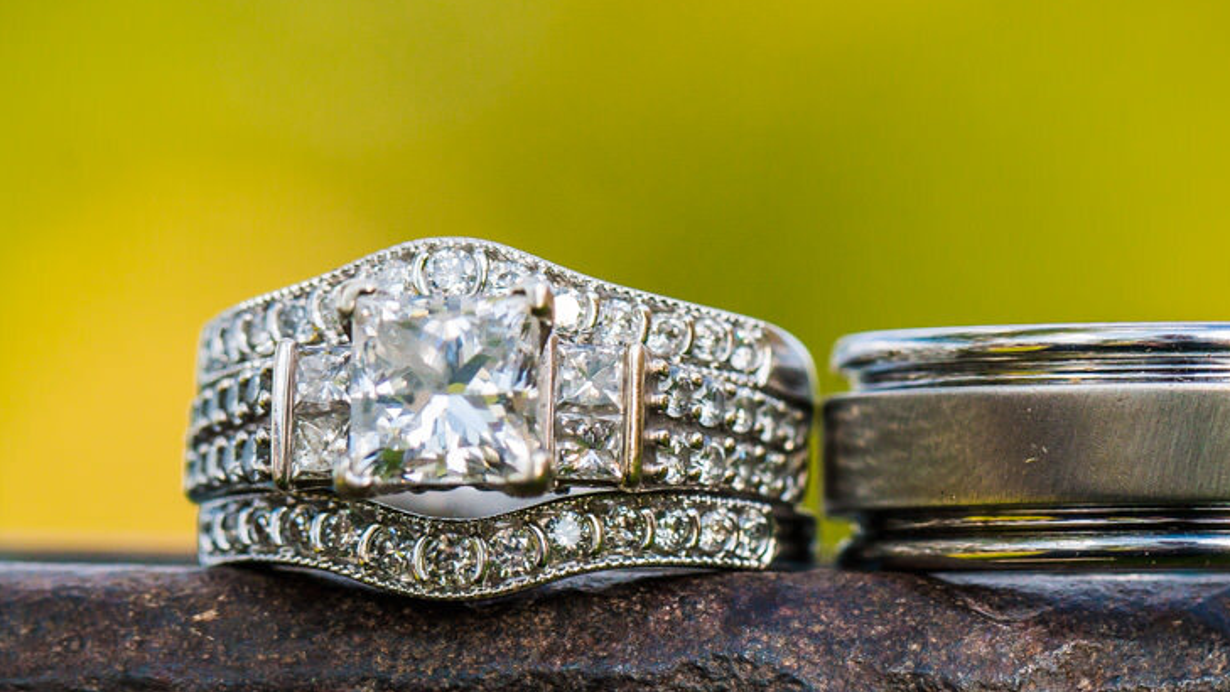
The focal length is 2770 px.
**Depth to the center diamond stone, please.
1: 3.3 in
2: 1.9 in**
1

